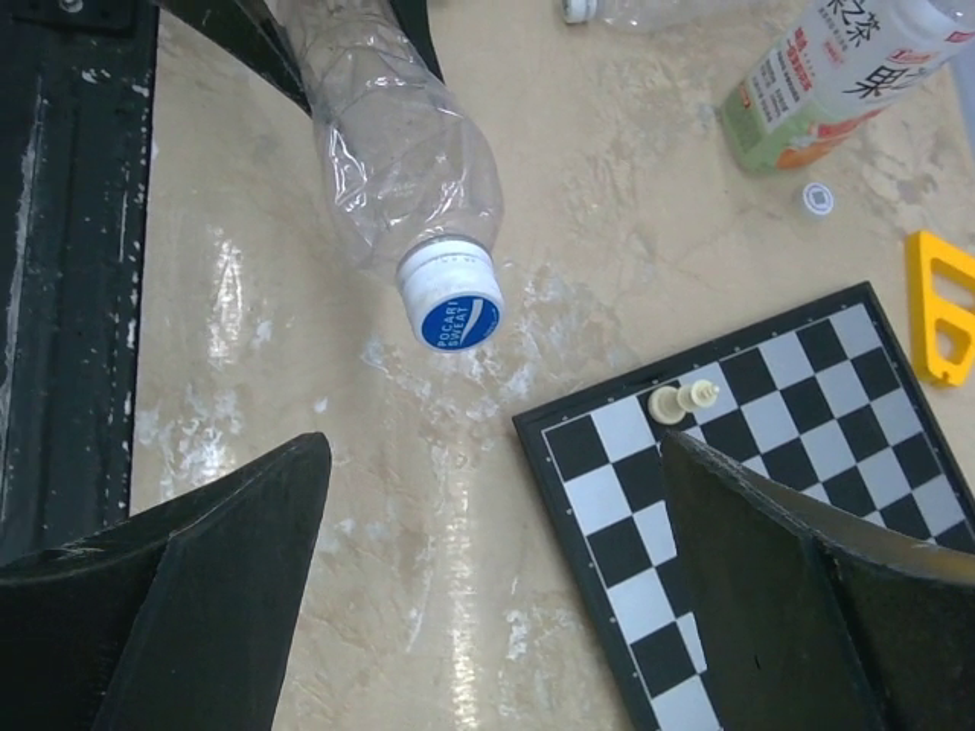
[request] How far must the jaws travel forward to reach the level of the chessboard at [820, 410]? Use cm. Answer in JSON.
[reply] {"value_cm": 17.8}
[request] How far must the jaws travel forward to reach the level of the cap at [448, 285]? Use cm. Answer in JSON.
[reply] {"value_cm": 5.1}
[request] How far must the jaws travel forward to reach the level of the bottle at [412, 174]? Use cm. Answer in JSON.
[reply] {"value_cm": 9.7}
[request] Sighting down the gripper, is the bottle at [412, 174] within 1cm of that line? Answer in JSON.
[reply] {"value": false}
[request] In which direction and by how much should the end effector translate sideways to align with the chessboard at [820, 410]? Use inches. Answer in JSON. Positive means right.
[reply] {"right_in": 9.3}
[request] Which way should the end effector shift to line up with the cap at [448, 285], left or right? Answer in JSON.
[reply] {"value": "left"}
